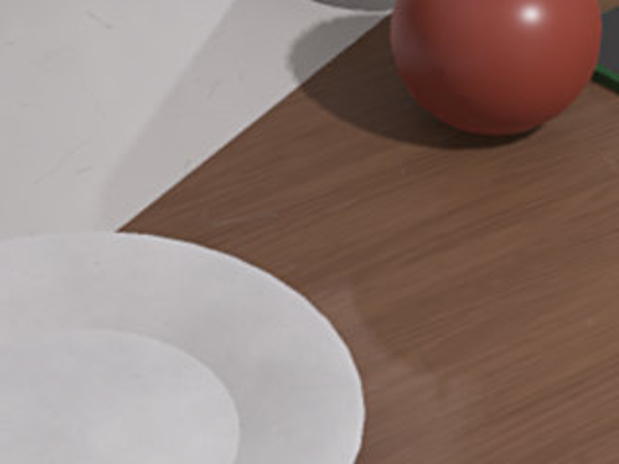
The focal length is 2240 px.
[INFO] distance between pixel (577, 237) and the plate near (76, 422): 20.9 centimetres
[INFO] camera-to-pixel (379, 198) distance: 85.0 centimetres
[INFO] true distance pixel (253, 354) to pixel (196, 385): 2.2 centimetres
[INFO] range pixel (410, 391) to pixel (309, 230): 9.6 centimetres
